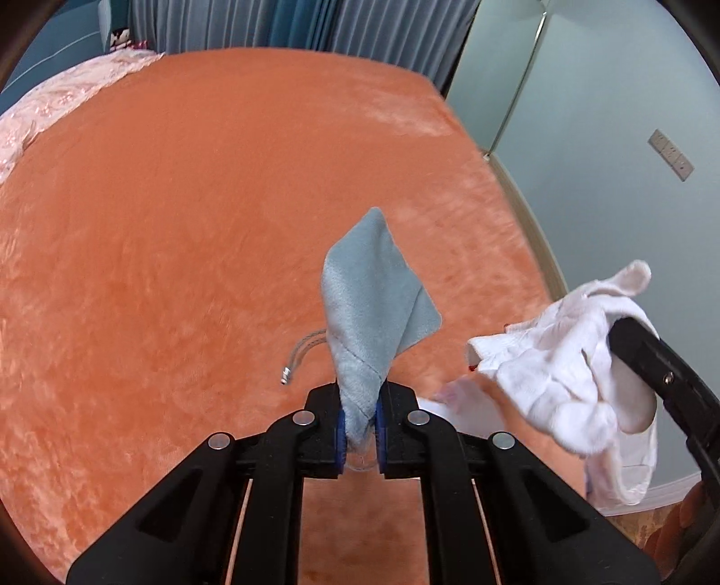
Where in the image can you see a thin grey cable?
(294, 352)

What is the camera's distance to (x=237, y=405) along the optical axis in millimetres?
182

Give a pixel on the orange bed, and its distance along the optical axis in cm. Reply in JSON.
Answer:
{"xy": [203, 225], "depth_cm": 26.3}

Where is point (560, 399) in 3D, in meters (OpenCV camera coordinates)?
(0.075, 0.040, 0.078)

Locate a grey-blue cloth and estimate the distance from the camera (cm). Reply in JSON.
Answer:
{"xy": [374, 306], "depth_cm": 10.3}

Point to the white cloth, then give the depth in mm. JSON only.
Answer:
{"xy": [554, 369], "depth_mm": 87}

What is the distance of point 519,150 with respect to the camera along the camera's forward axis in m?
1.415

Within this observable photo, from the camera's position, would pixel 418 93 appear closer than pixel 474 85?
Yes

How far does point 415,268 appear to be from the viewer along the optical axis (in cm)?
29.6

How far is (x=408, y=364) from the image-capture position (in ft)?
0.767

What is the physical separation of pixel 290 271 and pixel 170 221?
16.2 centimetres

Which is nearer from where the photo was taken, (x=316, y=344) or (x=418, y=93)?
(x=316, y=344)

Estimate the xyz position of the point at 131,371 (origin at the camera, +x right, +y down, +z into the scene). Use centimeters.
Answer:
(-19.3, 6.7, 16.6)

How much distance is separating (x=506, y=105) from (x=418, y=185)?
184.7 centimetres

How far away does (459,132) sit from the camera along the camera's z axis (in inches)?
23.15

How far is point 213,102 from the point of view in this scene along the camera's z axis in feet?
1.447

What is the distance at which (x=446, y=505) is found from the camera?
44mm

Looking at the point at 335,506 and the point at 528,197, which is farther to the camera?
the point at 528,197

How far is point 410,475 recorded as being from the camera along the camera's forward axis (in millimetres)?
64

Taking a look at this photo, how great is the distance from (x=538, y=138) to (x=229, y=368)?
1851 millimetres

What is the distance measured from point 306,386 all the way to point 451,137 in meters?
0.613
